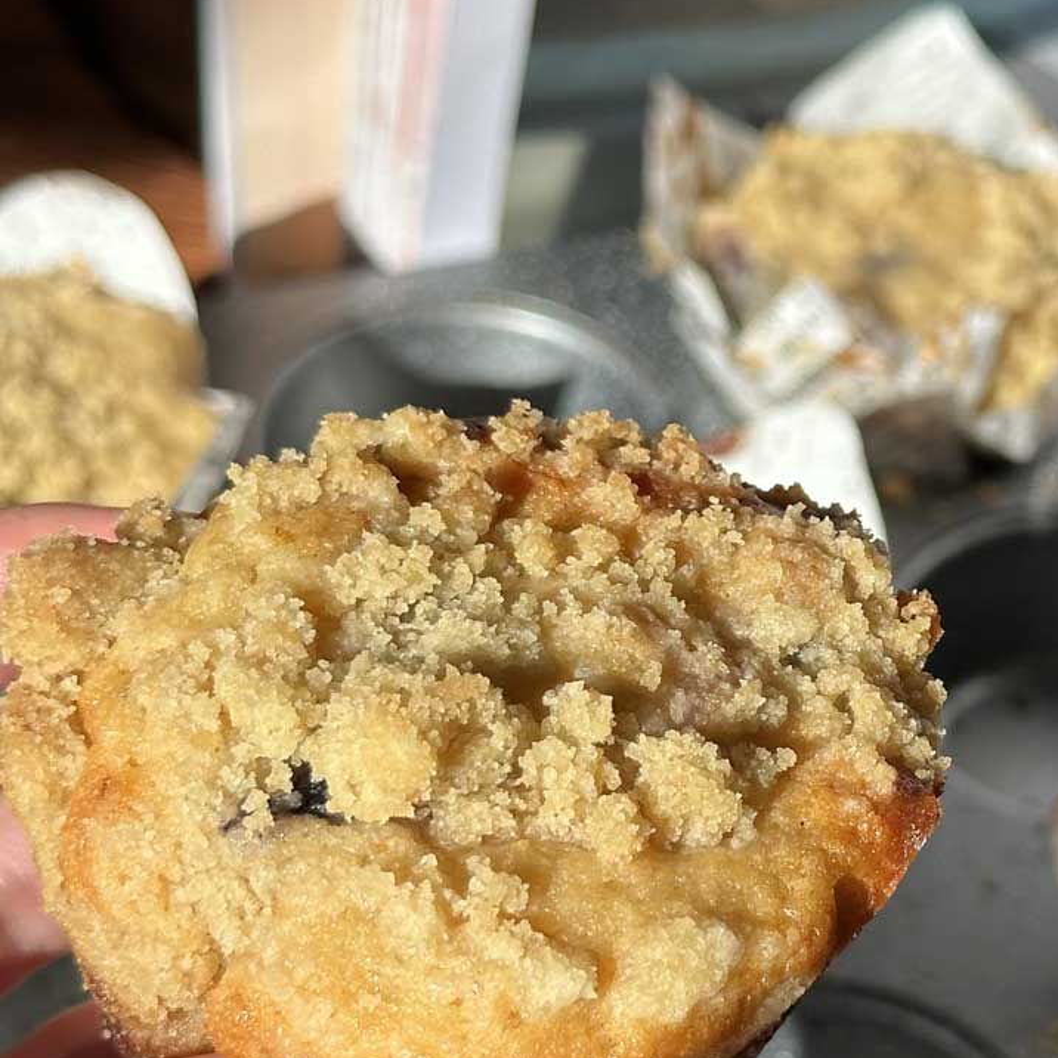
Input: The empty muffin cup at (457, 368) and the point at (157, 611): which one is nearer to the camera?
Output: the point at (157, 611)
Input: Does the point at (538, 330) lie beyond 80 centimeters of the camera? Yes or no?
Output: no
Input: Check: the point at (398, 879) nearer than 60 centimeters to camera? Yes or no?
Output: yes
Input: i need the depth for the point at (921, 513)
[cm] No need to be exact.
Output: about 52 centimeters
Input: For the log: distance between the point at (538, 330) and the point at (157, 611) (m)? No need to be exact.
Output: about 0.20 meters
